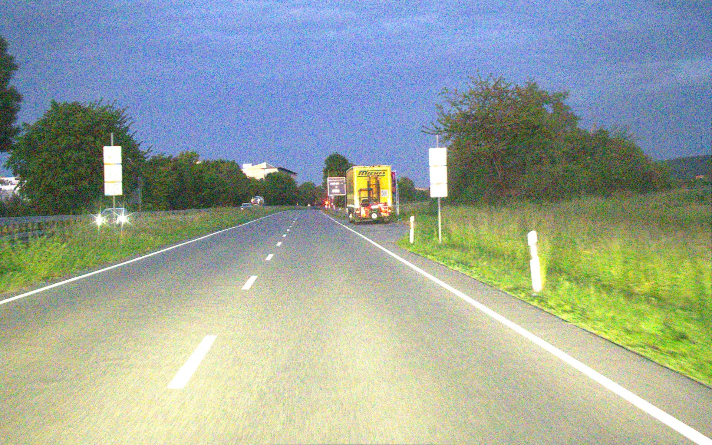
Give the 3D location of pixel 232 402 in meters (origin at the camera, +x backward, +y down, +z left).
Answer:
(-9.80, 1.42, 0.93)

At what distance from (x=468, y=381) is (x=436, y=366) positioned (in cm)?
109

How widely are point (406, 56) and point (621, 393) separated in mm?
34270

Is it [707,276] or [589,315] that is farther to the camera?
[707,276]

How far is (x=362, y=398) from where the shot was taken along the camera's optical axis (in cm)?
1003

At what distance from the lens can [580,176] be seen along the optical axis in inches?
3076

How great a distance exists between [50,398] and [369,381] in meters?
2.69

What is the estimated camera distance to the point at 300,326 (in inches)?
617

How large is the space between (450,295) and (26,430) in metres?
12.5

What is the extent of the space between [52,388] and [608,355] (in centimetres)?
549

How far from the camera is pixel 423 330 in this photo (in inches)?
596

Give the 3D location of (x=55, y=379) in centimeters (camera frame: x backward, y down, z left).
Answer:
(-1105, 140, 260)

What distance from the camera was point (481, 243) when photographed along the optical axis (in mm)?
40412

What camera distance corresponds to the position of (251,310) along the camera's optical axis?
18.0 meters

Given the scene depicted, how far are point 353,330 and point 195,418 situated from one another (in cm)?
628

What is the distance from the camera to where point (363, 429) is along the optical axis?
28.2 feet

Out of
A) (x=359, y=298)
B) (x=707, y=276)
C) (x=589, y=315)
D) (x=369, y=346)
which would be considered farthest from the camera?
(x=359, y=298)

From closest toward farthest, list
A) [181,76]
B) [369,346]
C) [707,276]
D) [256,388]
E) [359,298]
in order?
[256,388], [369,346], [707,276], [359,298], [181,76]

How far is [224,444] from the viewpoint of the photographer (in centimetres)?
813

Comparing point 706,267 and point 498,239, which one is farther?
point 498,239

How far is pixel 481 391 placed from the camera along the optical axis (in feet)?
34.1

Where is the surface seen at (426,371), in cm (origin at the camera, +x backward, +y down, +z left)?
(-1152, 138, -66)

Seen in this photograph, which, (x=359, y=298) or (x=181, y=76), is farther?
(x=181, y=76)
